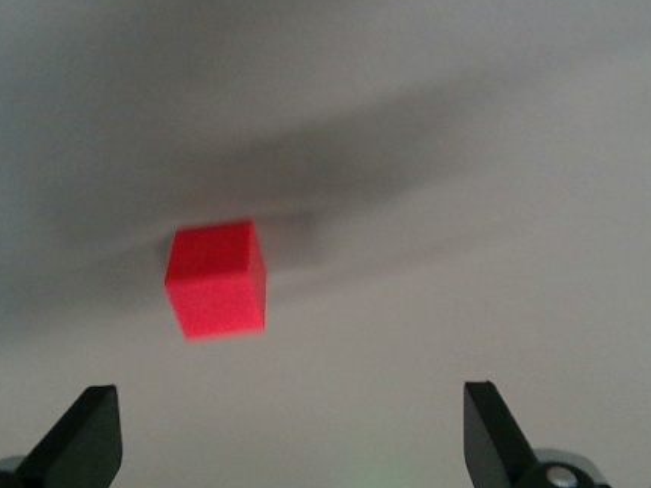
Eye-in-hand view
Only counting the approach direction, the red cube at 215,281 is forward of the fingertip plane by 7.8 cm.
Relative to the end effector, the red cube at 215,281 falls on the left.
